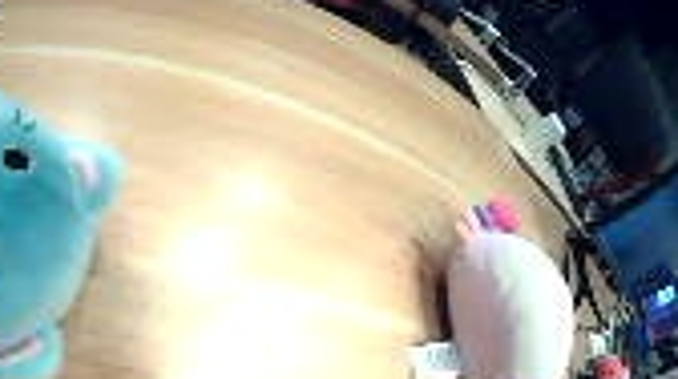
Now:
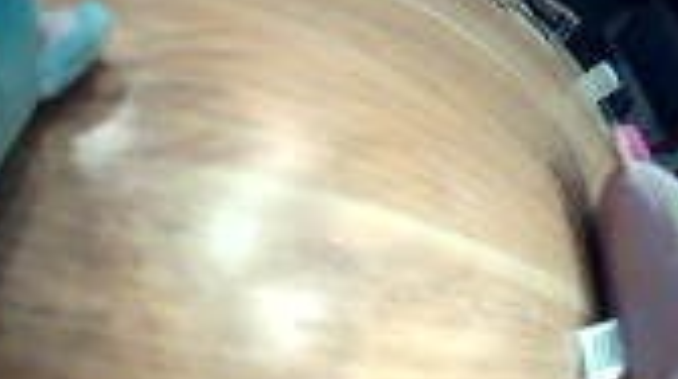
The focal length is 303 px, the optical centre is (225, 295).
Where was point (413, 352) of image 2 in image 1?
[270, 348]
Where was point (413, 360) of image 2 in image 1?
[269, 351]
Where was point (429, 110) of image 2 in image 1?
[306, 223]
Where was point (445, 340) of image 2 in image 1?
[289, 344]
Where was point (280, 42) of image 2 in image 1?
[224, 189]
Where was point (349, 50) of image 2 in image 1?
[263, 189]
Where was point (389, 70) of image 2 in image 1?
[286, 199]
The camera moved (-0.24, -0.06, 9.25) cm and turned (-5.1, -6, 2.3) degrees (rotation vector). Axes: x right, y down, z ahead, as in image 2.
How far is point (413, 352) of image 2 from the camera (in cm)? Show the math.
Same point in image 1: (270, 348)
Lens distortion: too large to triangulate
Depth by eye ≈ 6.1 cm
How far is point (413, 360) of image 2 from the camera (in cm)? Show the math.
Same point in image 1: (269, 351)
Lens distortion: too large to triangulate
Depth by eye ≈ 6.1 cm
